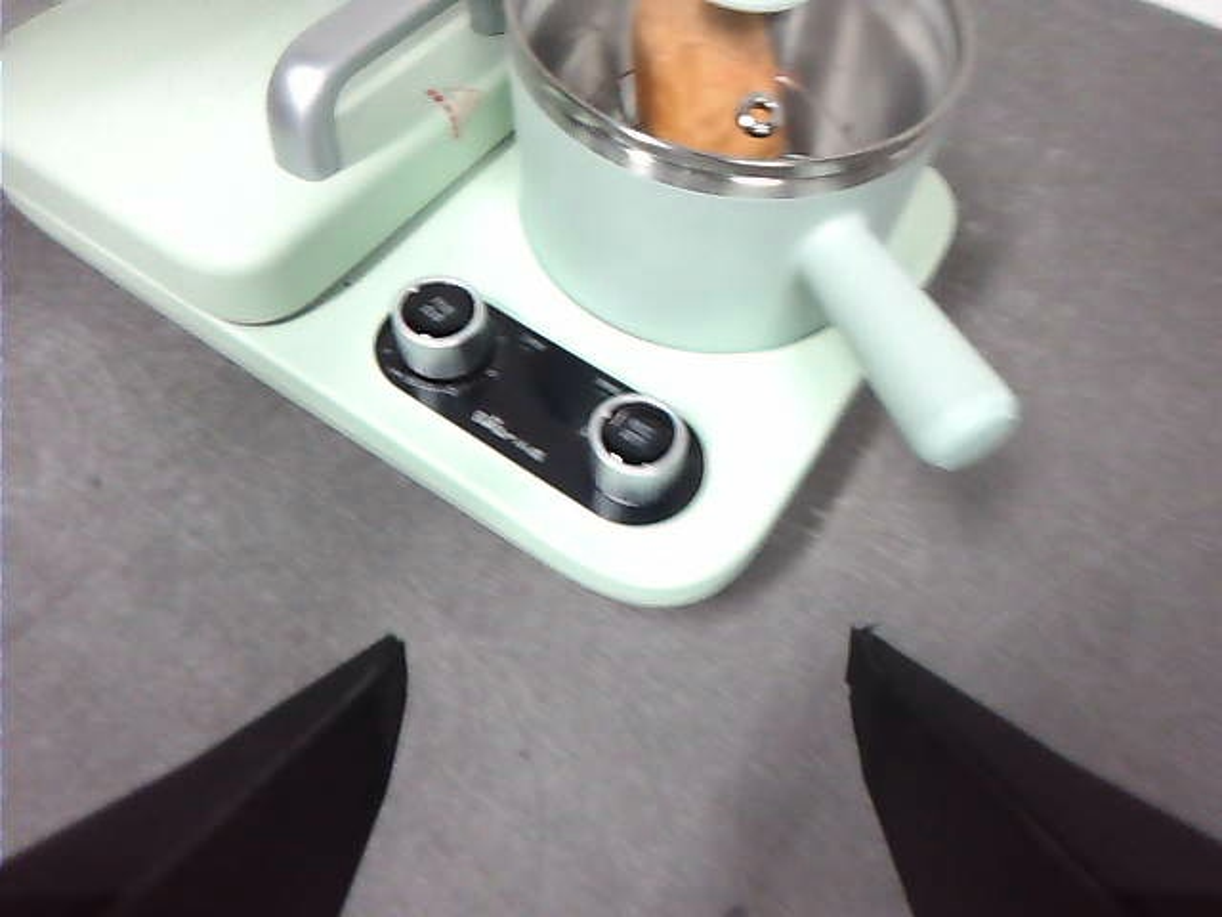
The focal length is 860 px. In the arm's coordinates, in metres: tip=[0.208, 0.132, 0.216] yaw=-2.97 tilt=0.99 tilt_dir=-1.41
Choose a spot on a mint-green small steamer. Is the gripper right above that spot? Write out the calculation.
Mint-green small steamer: pixel (694, 249)
Spot straight below the gripper: (614, 892)
Error right in the image ≈ 0.022 m
Error up in the image ≈ 0.175 m
Image right, in the arm's axes = (cos(yaw), sin(yaw)) = (cos(-2.97), sin(-2.97)) = (-0.985, -0.171)
Image up, in the arm's axes = (-sin(yaw), cos(yaw)) = (0.171, -0.985)
Move = error right · image right + error up · image up = 0.022 · (-0.985, -0.171) + 0.175 · (0.171, -0.985) = (0.008, -0.176) m
Target = tip + move = (0.208, 0.132) + (0.008, -0.176) = (0.216, -0.044) m
Length of the move = √(0.008² + (-0.176)²) = 0.176 m
Lined up (within 0.02 m)? 0.176 ≥ 0.02, so no
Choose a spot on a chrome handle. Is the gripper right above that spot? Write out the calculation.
Chrome handle: pixel (363, 29)
Spot straight below the gripper: (614, 892)
Error right in the image ≈ -0.095 m
Error up in the image ≈ 0.255 m
Image right, in the arm's axes = (cos(yaw), sin(yaw)) = (cos(-2.97), sin(-2.97)) = (-0.985, -0.171)
Image up, in the arm's axes = (-sin(yaw), cos(yaw)) = (0.171, -0.985)
Move = error right · image right + error up · image up = -0.095 · (-0.985, -0.171) + 0.255 · (0.171, -0.985) = (0.137, -0.235) m
Target = tip + move = (0.208, 0.132) + (0.137, -0.235) = (0.345, -0.103) m
Length of the move = √(0.137² + (-0.235)²) = 0.272 m
Lined up (within 0.02 m)? 0.272 ≥ 0.02, so no
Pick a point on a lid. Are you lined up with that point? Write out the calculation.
Lid: pixel (718, 96)
Spot straight below the gripper: (614, 892)
Error right in the image ≈ 0.031 m
Error up in the image ≈ 0.224 m
Image right, in the arm's axes = (cos(yaw), sin(yaw)) = (cos(-2.97), sin(-2.97)) = (-0.985, -0.171)
Image up, in the arm's axes = (-sin(yaw), cos(yaw)) = (0.171, -0.985)
Move = error right · image right + error up · image up = 0.031 · (-0.985, -0.171) + 0.224 · (0.171, -0.985) = (0.008, -0.226) m
Target = tip + move = (0.208, 0.132) + (0.008, -0.226) = (0.216, -0.094) m
Length of the move = √(0.008² + (-0.226)²) = 0.226 m
Lined up (within 0.02 m)? 0.226 ≥ 0.02, so no
